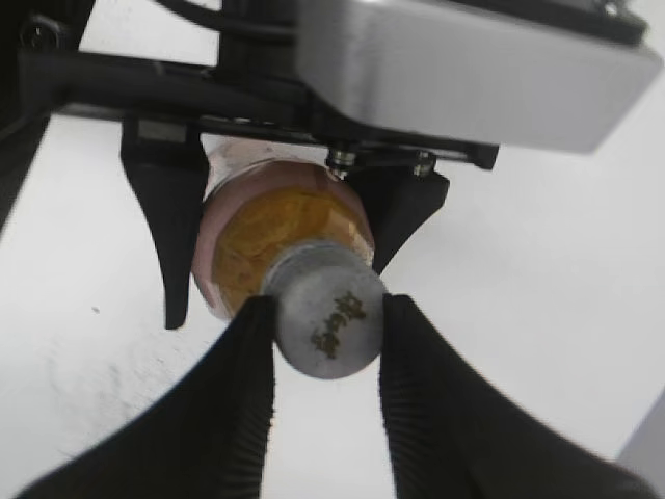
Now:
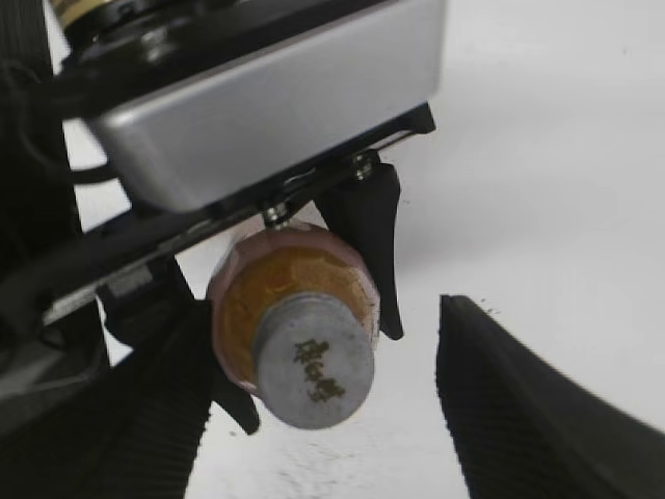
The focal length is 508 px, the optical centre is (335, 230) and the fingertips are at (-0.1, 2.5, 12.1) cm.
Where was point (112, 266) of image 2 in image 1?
[150, 106]
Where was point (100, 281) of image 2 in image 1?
[129, 111]
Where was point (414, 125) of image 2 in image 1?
[475, 155]
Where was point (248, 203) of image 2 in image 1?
[321, 133]
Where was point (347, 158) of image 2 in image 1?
[416, 150]
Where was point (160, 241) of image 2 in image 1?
[208, 113]
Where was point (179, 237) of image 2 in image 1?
[225, 120]
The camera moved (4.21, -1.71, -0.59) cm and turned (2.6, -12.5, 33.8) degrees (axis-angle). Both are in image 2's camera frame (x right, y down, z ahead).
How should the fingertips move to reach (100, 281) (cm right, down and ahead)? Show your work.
In image 1: (129, 111)
Lens distortion: small
Without the rotation = (129, 111) rotated by (-2.6, 12.5, -33.8) degrees = (222, 235)
Shift in x = 222 - 100 = 122 px
Pixels from centre = 222 - 335 = -113 px
Depth = (focal length · move right - pixels from centre · move ahead) / shift = (508 · 4.21 - (-113) · (-0.59)) / 122 = (2138.68 - 66.67) / 122 = 2072.01 / 122 = 17.0 cm
Right of the camera = (x - centre x) · depth / focal length = (100 - 335) · 17.0 / 508 = -7.9 cm
Down from the camera = (y - centre y) · depth / focal length = (281 - 230) · 17.0 / 508 = 1.7 cm
From the fingertips = (right, down, depth) - fingertips = (-7.9, 1.7, 17.0) - (-0.1, 2.5, 12.1) = (-7.8, -0.8, 4.9) cm
Would the fingertips close on that exact spot? no
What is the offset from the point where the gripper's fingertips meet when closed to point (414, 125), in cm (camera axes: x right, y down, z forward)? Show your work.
In image 1: (475, 155)
Lens distortion: small
Without the rotation = (475, 155) rotated by (-2.6, 12.5, -33.8) degrees = (529, 70)
Shift in x = 529 - 414 = 115 px
Pixels from centre = 529 - 335 = 194 px
Depth = (focal length · move right - pixels from centre · move ahead) / shift = (508 · 4.21 - 194 · (-0.59)) / 115 = (2138.68 - (-114.46)) / 115 = 2253.14 / 115 = 19.6 cm
Right of the camera = (x - centre x) · depth / focal length = (414 - 335) · 19.6 / 508 = 3.0 cm
Down from the camera = (y - centre y) · depth / focal length = (125 - 230) · 19.6 / 508 = -4.1 cm
From the fingertips = (right, down, depth) - fingertips = (3.0, -4.1, 19.6) - (-0.1, 2.5, 12.1) = (3.1, -6.6, 7.5) cm
Would the fingertips close on that exact spot? no
